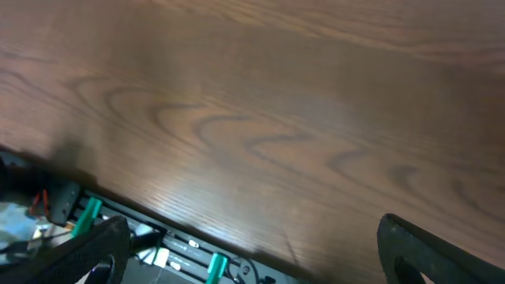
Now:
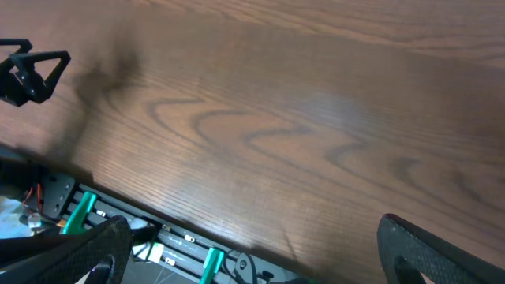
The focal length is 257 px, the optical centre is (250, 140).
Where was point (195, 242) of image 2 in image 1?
[199, 247]
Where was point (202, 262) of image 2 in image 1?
[206, 267]
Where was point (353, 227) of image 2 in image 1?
[353, 234]
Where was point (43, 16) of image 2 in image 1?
[40, 16]
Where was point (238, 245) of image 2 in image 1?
[241, 250]
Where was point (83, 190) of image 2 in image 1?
[88, 196]
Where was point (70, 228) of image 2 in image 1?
[77, 233]
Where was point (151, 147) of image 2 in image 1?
[154, 152]
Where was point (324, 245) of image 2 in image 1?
[324, 251]
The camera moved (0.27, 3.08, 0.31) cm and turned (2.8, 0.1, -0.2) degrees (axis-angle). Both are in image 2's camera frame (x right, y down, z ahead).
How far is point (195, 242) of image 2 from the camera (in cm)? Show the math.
Match in image 1: (199, 247)
Lens distortion: small
Corrected for the turn = (199, 247) rotated by (-2.8, -0.1, 0.2) degrees = (197, 262)
Disparity in y = 262 - 242 = 20 px
Pixels from centre = 262 - 140 = 122 px
Depth = (focal length × move down - pixels from centre × move ahead) / disparity = (257 × 3.08 - 122 × 0.31) / 20 = (791.56 - 37.82) / 20 = 753.74 / 20 = 37.7 cm
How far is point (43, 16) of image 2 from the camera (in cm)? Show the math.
Match in image 1: (40, 16)
Lens distortion: small
Corrected for the turn = (40, 16) rotated by (-2.8, -0.1, 0.2) degrees = (44, 30)
Disparity in y = 30 - 16 = 14 px
Pixels from centre = 30 - 140 = -110 px
Depth = (focal length × move down - pixels from centre × move ahead) / disparity = (257 × 3.08 - (-110) × 0.31) / 14 = (791.56 - (-34.1)) / 14 = 825.66 / 14 = 59.0 cm
